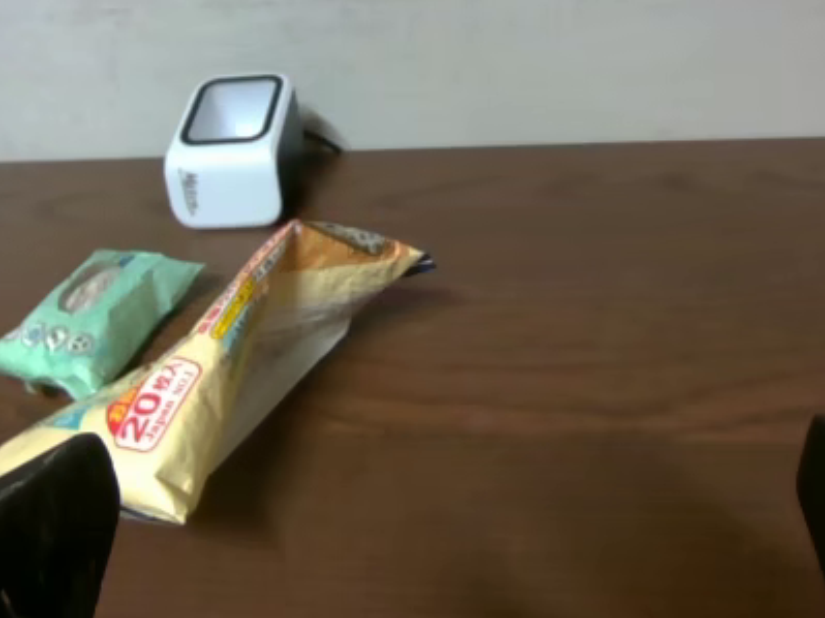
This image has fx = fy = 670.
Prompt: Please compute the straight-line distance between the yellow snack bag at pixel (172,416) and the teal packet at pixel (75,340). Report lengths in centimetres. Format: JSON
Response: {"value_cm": 14.9}

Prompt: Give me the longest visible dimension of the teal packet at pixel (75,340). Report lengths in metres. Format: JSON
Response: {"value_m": 0.102}

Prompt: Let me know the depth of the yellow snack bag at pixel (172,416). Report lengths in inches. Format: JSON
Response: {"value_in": 9.7}

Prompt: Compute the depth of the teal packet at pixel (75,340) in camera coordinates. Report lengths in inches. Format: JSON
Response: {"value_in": 14.1}

